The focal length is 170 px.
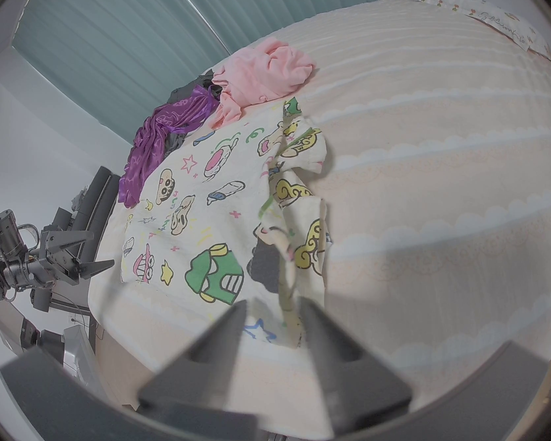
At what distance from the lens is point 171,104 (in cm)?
35.9

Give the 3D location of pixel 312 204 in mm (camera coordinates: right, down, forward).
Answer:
(30, -13, 136)

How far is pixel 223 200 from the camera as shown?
16.8 cm

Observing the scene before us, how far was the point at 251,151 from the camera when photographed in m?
0.164

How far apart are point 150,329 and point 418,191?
33.7 centimetres

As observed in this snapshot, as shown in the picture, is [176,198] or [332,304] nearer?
[332,304]

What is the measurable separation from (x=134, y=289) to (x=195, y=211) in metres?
0.203

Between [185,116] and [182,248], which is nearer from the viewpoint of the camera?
[182,248]

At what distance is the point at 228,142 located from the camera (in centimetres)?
18.3

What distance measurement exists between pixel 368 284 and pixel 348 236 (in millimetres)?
38

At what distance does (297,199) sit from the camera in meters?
0.139

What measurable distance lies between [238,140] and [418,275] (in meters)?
0.202

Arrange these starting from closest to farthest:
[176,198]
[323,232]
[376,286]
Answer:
[376,286]
[323,232]
[176,198]

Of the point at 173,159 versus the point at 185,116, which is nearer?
the point at 173,159

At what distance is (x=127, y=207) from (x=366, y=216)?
53.9 centimetres

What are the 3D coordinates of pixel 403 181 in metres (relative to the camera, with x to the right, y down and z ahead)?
(0.103, -0.030, 0.116)

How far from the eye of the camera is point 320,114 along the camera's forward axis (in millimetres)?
191

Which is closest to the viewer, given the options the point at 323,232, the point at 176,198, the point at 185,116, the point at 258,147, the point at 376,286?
the point at 376,286

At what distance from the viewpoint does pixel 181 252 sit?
6.46 inches

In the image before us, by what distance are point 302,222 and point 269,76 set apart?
24.3cm

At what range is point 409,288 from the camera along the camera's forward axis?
89mm

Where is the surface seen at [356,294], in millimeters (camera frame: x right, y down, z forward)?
(55, 51, 105)

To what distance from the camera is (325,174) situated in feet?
0.505
